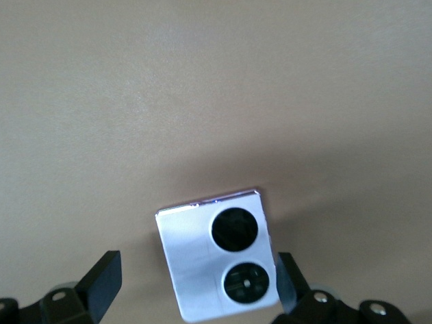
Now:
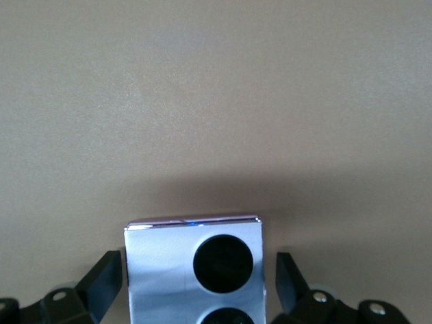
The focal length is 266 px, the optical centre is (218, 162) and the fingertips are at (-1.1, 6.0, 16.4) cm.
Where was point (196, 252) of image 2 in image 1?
[212, 224]
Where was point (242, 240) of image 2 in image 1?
[246, 209]
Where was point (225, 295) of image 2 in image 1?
[240, 253]
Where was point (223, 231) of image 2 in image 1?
[231, 205]
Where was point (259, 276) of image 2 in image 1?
[265, 235]
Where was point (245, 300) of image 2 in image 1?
[256, 255]
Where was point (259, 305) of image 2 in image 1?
[268, 258]
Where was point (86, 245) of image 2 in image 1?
[128, 233]
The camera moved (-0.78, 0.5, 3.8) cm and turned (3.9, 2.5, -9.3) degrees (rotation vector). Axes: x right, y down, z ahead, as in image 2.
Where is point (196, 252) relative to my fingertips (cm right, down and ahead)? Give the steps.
Match in image 1: (212, 224)
Lens distortion: small
With the camera's turn undone = (212, 224) rotated by (-3.9, -2.5, 9.3) degrees = (189, 241)
Parallax in y = 241 - 252 = -11 px
Pixels from centre = 241 - 162 = 79 px
Depth = (focal length * move down - pixels from centre * move ahead) / parallax = (266 * 0.5 - 79 * 3.8) / (-11) = (133 - 300.2) / (-11) = -167.2 / (-11) = 15.2 cm
Right of the camera = (x - centre x) * depth / focal length = (196 - 218) * 15.2 / 266 = -1.3 cm
Down from the camera = (y - centre y) * depth / focal length = (252 - 162) * 15.2 / 266 = 5.1 cm
Offset = (right, down, depth) - fingertips = (-1.3, 5.1, 15.2) - (-1.1, 6.0, 16.4) = (-0.2, -0.9, -1.2) cm
Between the fingers? yes
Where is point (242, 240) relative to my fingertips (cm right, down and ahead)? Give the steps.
Match in image 1: (246, 209)
Lens distortion: small
With the camera's turn undone = (246, 209) rotated by (-3.9, -2.5, 9.3) degrees = (225, 231)
Parallax in x = 225 - 242 = -17 px
Pixels from centre = 225 - 218 = 7 px
Depth = (focal length * move right - pixels from centre * move ahead) / parallax = (266 * (-0.78) - 7 * 3.8) / (-17) = (-207.48 - 26.6) / (-17) = -234.08 / (-17) = 13.8 cm
Right of the camera = (x - centre x) * depth / focal length = (242 - 218) * 13.8 / 266 = 1.2 cm
Down from the camera = (y - centre y) * depth / focal length = (240 - 162) * 13.8 / 266 = 4.0 cm
Offset = (right, down, depth) - fingertips = (1.2, 4.0, 13.8) - (-1.1, 6.0, 16.4) = (2.3, -2.0, -2.6) cm
Between the fingers? no
